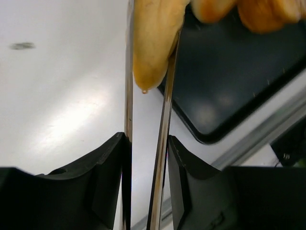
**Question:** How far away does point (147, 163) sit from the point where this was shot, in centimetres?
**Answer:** It's 37.2 cm away.

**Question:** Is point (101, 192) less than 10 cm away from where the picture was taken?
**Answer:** yes

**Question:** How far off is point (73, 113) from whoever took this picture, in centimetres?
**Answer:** 33.4 cm or so.

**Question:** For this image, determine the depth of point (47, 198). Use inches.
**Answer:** I'd estimate 1.9 in.

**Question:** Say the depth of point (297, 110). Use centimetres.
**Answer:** It's about 42.9 cm away.

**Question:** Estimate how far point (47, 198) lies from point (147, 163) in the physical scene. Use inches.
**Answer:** I'd say 13.1 in.

